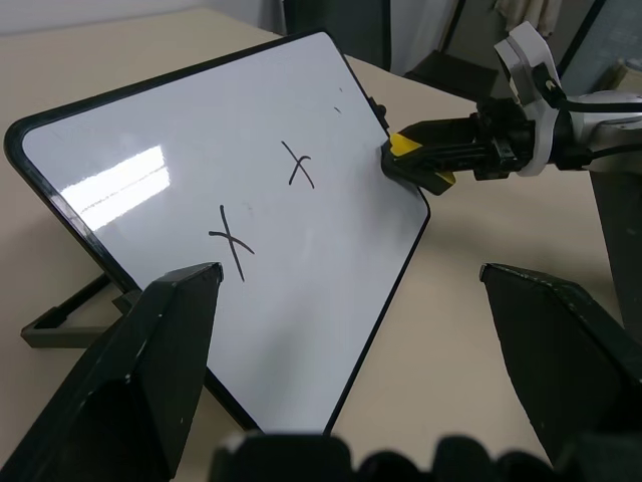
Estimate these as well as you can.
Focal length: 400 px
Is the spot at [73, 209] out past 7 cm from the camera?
yes
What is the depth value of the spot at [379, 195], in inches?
about 12.7 in
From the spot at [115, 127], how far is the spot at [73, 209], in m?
about 0.044 m
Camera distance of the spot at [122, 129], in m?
about 0.176 m
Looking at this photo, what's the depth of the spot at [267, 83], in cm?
about 25.9 cm
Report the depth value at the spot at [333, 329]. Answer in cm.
about 23.9 cm
